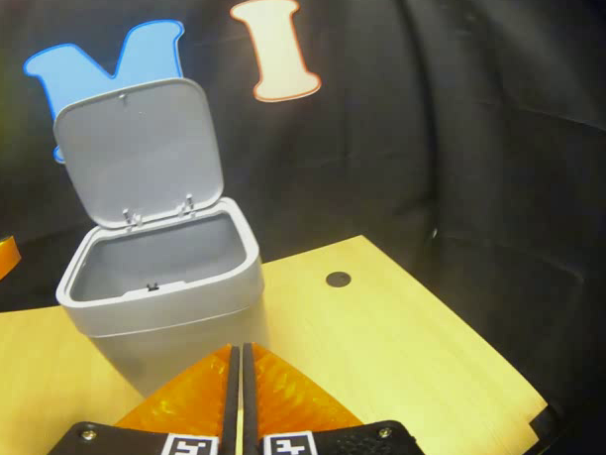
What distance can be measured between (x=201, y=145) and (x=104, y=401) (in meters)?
0.48

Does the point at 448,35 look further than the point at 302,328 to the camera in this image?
Yes

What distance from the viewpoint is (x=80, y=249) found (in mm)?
303

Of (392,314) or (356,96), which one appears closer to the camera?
(392,314)

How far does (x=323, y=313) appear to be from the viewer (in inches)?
23.02

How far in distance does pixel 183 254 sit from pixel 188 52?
0.48 m

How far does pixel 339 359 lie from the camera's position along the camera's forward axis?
18.70 inches

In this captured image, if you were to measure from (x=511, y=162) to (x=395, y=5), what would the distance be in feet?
1.86

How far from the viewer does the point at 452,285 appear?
86.5 cm

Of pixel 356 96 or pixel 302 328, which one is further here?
pixel 356 96

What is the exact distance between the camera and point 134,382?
0.28 metres

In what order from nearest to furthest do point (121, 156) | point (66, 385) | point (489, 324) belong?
1. point (121, 156)
2. point (66, 385)
3. point (489, 324)

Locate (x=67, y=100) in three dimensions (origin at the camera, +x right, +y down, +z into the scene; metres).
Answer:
(-0.466, -0.296, 0.461)

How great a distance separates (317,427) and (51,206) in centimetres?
72.9

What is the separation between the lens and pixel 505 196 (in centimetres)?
68.3

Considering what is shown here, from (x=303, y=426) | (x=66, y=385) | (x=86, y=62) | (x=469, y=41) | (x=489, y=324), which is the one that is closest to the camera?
(x=303, y=426)

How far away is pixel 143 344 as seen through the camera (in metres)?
0.26

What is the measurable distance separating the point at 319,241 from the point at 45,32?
2.968 feet

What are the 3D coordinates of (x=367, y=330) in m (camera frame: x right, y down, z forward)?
(0.122, 0.207, 0.533)

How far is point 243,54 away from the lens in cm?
58.5

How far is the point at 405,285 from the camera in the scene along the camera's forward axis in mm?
645

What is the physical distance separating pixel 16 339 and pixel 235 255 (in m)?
0.58

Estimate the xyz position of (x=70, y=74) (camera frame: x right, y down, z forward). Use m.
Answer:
(-0.456, -0.357, 0.440)
